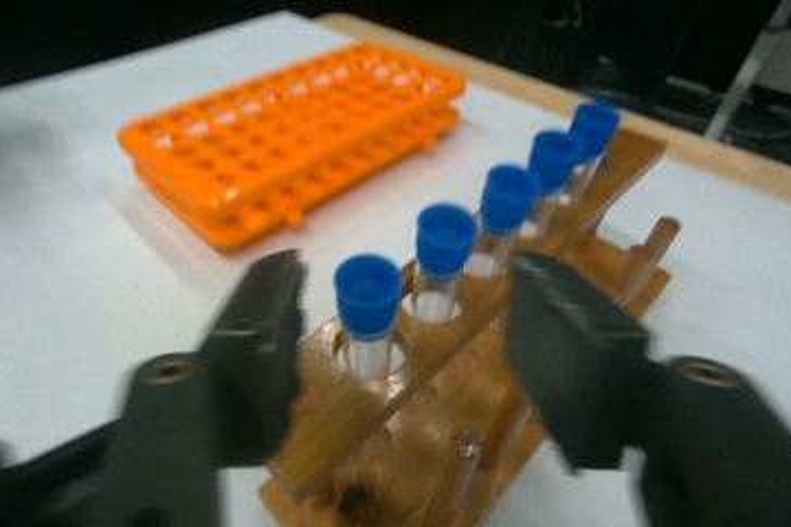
Choose which is wider in reality, the test tube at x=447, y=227 or the orange plastic rack at x=247, y=154.
orange plastic rack

in the photo, does the orange plastic rack at x=247, y=154 have to go down or up to get to the blue cap at x=365, y=279?
down

Relative to the orange plastic rack at x=247, y=154, tell me if the test tube is right or left in the image.
right

